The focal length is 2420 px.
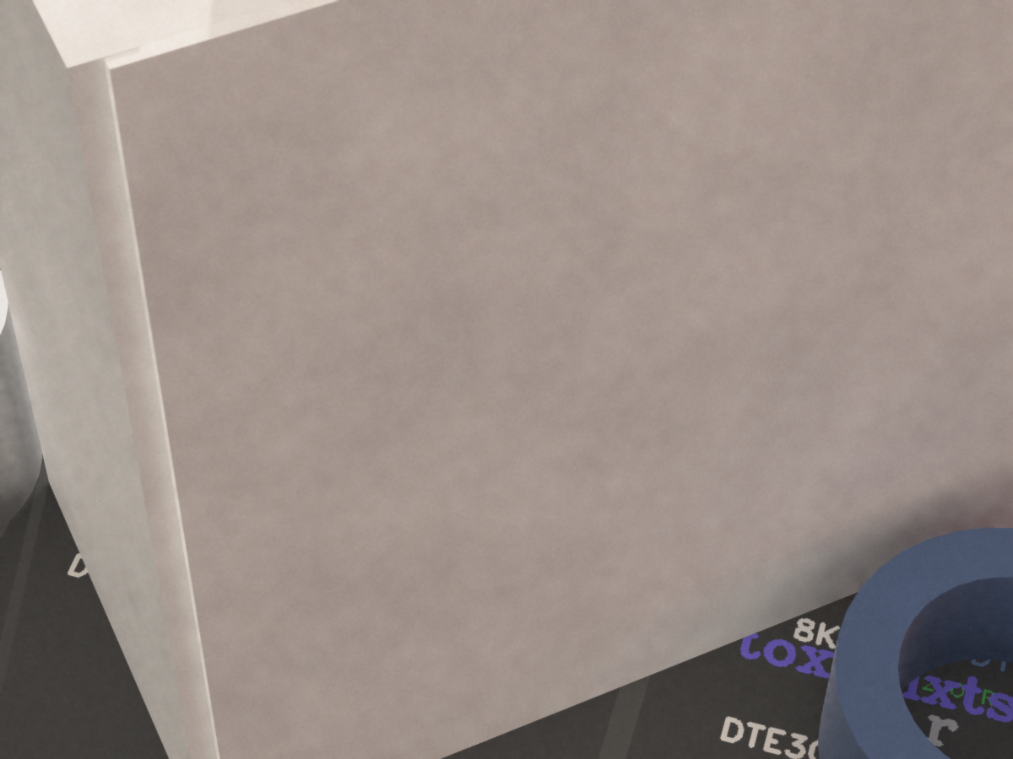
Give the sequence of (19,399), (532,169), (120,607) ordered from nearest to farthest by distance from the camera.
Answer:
(532,169)
(120,607)
(19,399)

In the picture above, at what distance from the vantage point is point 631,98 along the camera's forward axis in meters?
0.582

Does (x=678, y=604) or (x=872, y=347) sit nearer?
(x=872, y=347)

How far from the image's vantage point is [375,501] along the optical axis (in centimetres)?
65.8

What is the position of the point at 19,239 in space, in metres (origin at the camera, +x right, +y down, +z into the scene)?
(-0.138, -0.040, 0.684)

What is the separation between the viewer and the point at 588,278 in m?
0.627

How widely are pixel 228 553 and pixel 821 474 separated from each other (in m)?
0.203

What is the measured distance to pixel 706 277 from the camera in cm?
64.9

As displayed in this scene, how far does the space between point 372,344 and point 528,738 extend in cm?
21.9

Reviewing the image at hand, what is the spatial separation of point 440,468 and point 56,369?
0.411 feet

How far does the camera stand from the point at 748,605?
0.794 metres

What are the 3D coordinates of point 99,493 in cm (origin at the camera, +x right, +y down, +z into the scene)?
(-12.0, 3.4, 71.1)

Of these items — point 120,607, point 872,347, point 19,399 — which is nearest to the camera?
point 872,347

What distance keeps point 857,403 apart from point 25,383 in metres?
0.285

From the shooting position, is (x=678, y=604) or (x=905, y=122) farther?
(x=678, y=604)

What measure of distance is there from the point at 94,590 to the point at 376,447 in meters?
0.213

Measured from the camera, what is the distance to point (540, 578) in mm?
725

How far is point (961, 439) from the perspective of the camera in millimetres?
775

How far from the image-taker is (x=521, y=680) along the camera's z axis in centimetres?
76.4

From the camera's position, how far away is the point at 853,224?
662mm

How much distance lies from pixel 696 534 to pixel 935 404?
8.5 centimetres

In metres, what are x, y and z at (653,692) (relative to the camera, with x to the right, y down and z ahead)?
(0.048, 0.103, 0.794)

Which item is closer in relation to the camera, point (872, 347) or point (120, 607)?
point (872, 347)
